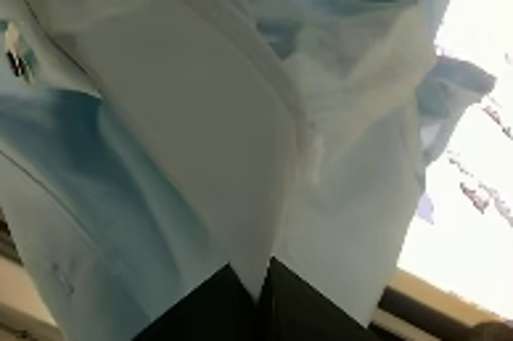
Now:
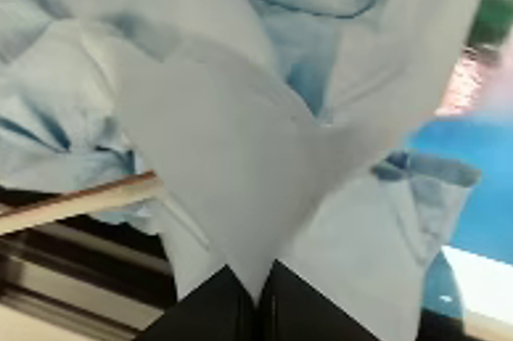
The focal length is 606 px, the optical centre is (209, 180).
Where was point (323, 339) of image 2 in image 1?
on the gripper
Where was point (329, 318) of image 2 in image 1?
on the gripper
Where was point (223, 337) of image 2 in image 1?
on the gripper
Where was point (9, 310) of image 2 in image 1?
out of view
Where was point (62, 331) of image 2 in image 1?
out of view
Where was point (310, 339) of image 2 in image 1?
on the gripper
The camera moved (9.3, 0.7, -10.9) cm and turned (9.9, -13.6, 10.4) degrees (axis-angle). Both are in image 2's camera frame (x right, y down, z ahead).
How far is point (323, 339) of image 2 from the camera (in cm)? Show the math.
Match in image 1: it moves with the camera, so can't triangulate
Depth by eye ≈ 11.2 cm
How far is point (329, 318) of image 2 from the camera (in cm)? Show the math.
Match in image 1: it moves with the camera, so can't triangulate
Depth by eye ≈ 12.2 cm
